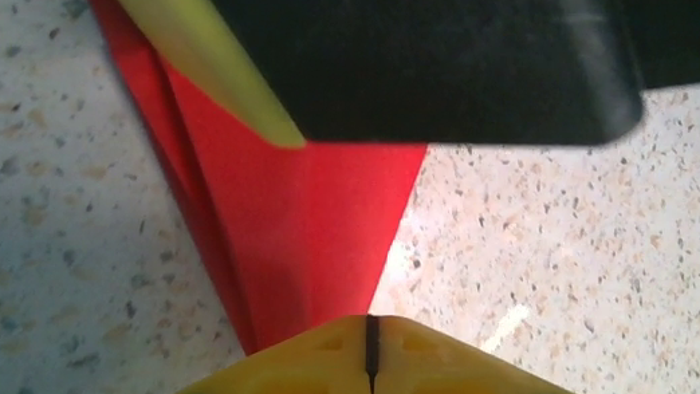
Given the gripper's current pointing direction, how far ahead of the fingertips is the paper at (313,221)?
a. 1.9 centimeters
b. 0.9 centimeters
a
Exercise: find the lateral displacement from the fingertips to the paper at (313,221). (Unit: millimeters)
left 12 millimeters
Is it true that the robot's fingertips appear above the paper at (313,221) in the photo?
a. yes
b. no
b
